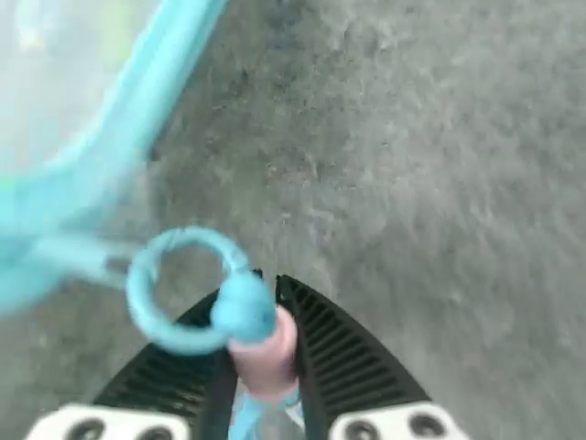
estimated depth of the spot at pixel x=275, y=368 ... 4.1 inches
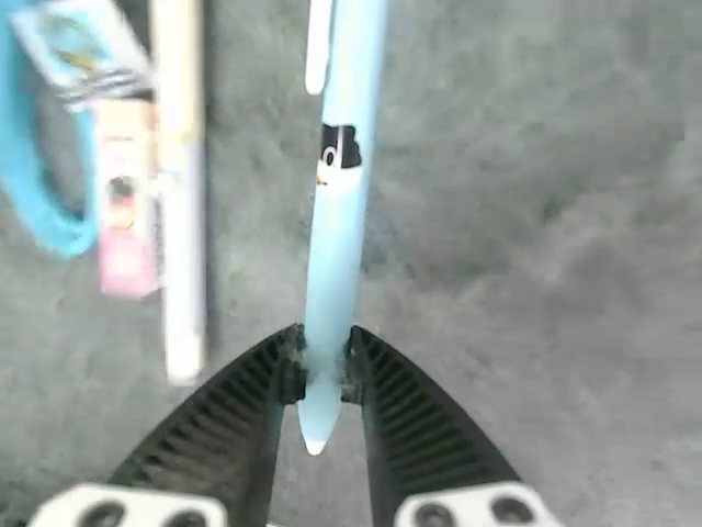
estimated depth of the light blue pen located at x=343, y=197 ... 4.6 inches
